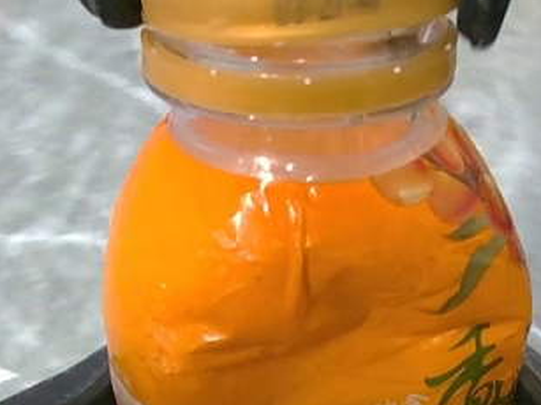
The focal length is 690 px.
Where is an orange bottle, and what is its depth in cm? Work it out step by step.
Pixel: (321, 361)
Endpoints: (105, 288), (523, 246)
Size in the image = sqrt((523 - 105)^2 + (288 - 246)^2) = 420 px
Real size ≈ 6.0 cm
Depth = focal length * real size / size in the image = 690 * 6.0 / 420 = 9.9 cm
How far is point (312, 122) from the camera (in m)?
0.080
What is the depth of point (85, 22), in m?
0.508
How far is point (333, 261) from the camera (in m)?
0.085
